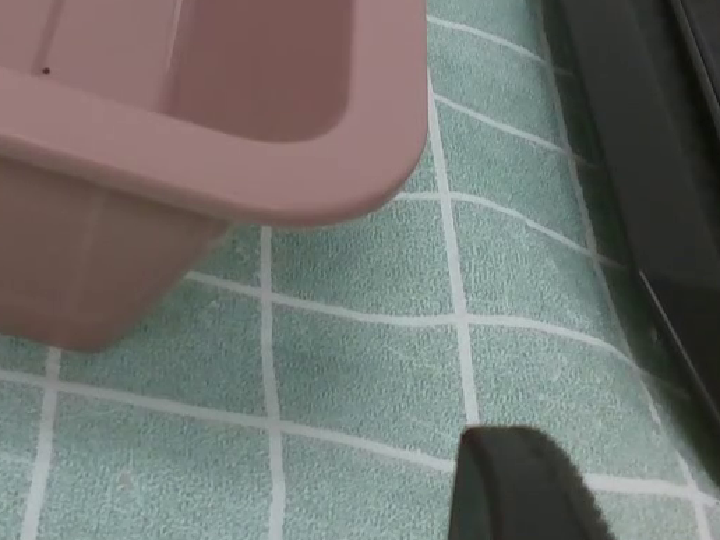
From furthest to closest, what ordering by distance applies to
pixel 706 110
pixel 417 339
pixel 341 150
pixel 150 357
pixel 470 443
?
pixel 706 110, pixel 417 339, pixel 150 357, pixel 341 150, pixel 470 443

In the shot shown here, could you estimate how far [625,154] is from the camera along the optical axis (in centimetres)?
34.1

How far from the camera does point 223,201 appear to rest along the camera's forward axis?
0.182 meters

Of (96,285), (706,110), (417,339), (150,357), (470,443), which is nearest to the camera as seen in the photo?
(470,443)

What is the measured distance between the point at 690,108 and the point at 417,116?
0.753 ft

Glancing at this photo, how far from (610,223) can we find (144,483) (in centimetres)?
17.1

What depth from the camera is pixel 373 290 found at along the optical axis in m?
0.307

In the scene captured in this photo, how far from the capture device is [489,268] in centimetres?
32.9

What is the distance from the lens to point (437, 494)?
275 mm

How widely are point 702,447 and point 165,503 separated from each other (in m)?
0.138

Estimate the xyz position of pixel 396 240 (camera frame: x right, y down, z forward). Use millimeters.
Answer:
(9, -7, 321)

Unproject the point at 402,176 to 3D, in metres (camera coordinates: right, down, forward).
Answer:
(0.007, -0.015, 0.202)

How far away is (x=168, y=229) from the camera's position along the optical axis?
208 millimetres

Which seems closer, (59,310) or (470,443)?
(470,443)

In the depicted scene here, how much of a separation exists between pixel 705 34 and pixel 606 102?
119 mm

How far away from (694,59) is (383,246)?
0.172 metres

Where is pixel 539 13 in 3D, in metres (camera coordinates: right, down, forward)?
(0.058, -0.085, 0.424)

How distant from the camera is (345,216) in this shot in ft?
0.636

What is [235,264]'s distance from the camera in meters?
0.294

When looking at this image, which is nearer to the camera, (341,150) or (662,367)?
(341,150)

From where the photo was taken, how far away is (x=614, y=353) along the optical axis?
0.325 meters

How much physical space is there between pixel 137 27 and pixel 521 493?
0.261 meters

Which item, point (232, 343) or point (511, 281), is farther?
point (511, 281)
